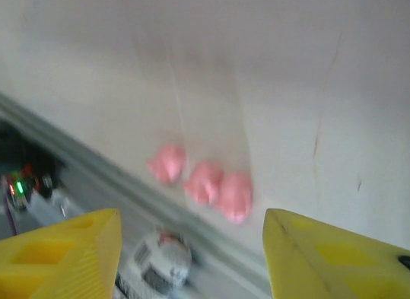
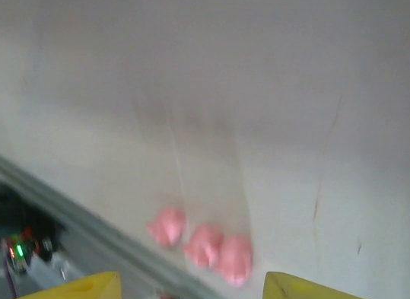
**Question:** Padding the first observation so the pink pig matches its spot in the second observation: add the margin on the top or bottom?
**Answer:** top

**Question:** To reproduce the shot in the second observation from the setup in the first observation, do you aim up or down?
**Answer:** up

